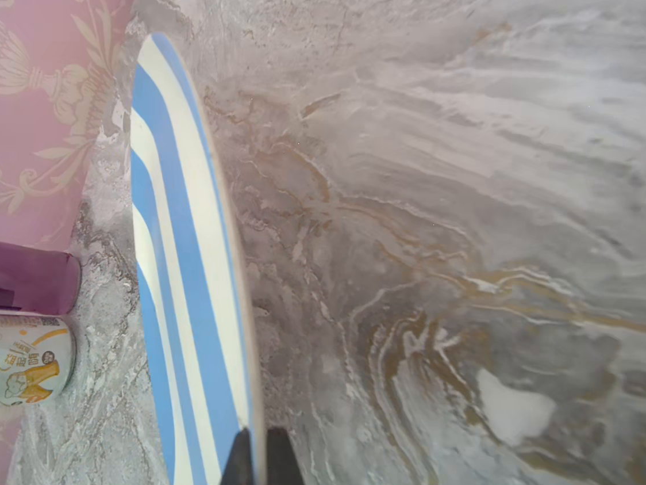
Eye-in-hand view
1. Out of the spot at pixel (501,345) and the spot at pixel (288,256), which is closer in?
The nearer one is the spot at pixel (501,345).
2. Looking at this photo, would you say the spot at pixel (125,323) is nearer to the camera than the spot at pixel (373,146)?
no
3. Quick check: how far is the spot at pixel (125,323) from the spot at pixel (288,256) (centimetres)?
Close to 15.4 cm.
4. depth of the spot at pixel (300,246)
(Unit: centimetres)
About 19.3 cm.
5. What distance is the spot at pixel (98,31) from the camera at (centimetres)?
It's about 40.7 cm away.
